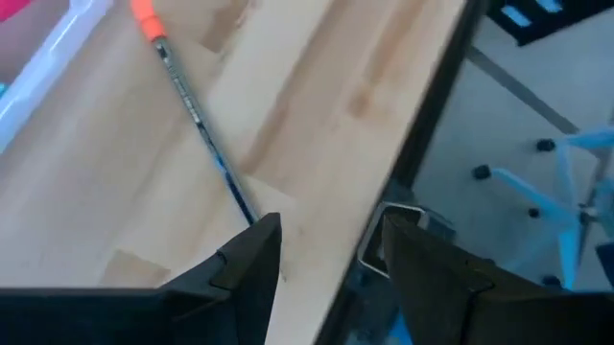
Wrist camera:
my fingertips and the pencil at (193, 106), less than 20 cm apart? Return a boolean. True
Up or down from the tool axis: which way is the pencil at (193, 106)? Up
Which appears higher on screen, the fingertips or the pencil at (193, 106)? The pencil at (193, 106)
